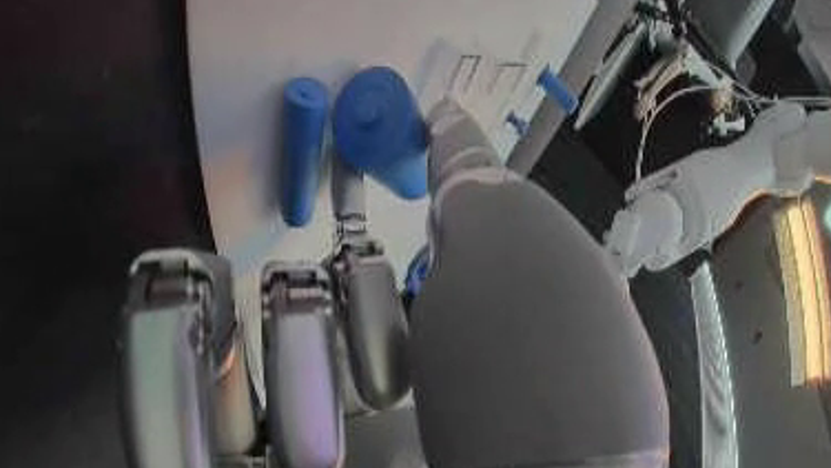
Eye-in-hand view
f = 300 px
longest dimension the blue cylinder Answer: I make the blue cylinder about 4.7 cm.
